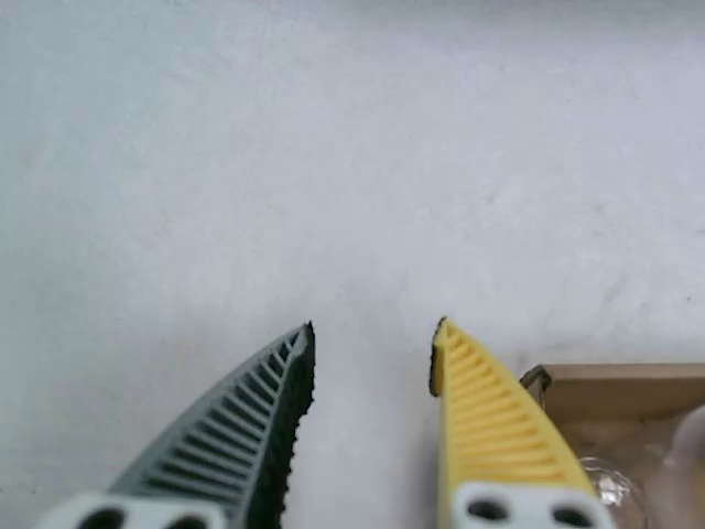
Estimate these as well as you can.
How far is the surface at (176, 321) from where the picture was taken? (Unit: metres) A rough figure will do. It's roughly 0.22 metres from the lens.
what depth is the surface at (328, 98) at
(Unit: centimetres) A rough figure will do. I'd say 31 centimetres.
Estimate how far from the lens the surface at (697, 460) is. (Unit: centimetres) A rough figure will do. Roughly 17 centimetres from the viewpoint.
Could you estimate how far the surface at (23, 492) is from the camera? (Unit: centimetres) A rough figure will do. 19 centimetres.
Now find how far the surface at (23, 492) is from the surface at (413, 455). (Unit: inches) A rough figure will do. My estimate is 6 inches.
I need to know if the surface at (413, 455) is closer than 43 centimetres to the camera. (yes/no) Yes
